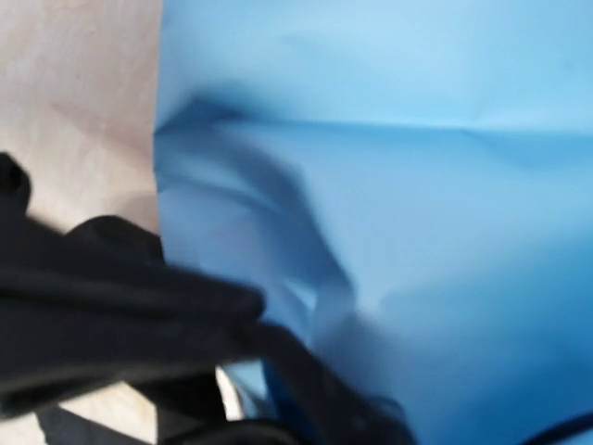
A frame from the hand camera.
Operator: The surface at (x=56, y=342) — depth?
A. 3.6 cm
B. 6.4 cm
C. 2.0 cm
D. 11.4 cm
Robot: B
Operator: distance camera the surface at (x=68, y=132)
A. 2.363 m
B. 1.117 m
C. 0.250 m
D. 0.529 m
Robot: C
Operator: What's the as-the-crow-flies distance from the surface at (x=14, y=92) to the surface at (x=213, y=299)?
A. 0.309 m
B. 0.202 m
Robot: A
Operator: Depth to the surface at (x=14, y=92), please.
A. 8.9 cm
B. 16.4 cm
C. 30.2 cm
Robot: C
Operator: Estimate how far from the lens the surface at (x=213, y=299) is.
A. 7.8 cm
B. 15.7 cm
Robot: A
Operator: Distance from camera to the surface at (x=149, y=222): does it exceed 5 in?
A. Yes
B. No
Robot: A
